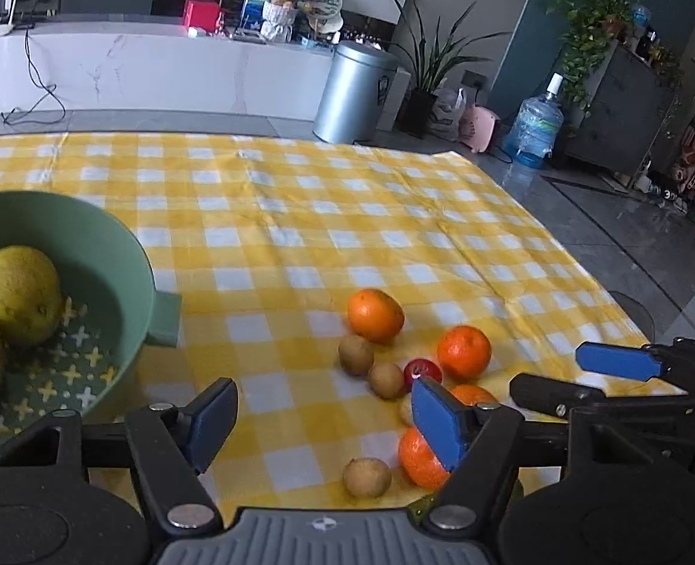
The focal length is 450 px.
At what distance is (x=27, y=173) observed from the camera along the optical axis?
0.371 meters

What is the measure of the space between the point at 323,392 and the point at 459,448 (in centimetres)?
20.2

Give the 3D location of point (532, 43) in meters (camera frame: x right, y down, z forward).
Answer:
(1.120, -1.413, 2.235)

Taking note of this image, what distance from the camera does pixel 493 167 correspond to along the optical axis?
7.111 feet

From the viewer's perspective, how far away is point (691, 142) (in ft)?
11.773

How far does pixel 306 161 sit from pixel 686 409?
19.87 inches

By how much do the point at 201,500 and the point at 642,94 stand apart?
3.528 meters

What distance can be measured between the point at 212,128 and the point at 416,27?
1170mm

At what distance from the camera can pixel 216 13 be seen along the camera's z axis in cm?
147.5

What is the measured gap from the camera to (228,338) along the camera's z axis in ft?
1.005

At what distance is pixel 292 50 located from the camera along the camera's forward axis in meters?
1.583

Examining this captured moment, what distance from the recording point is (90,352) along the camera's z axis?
10.06 inches

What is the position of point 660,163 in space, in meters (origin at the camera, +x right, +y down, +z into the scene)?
(3.062, -1.147, 3.465)

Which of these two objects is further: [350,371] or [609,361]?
[350,371]

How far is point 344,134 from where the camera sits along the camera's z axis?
1675 millimetres

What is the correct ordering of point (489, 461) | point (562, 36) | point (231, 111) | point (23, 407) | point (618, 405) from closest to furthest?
1. point (489, 461)
2. point (618, 405)
3. point (23, 407)
4. point (231, 111)
5. point (562, 36)

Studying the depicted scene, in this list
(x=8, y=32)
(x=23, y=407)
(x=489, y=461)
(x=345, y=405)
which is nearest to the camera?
(x=489, y=461)

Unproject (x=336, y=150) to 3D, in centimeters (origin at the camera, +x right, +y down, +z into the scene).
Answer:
(-1.5, -18.8, 62.0)

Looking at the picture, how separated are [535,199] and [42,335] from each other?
2146 millimetres

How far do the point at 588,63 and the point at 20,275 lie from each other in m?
2.952

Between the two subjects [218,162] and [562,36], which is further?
[562,36]

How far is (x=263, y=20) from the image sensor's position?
1594 millimetres

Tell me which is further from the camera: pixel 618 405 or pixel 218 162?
pixel 218 162
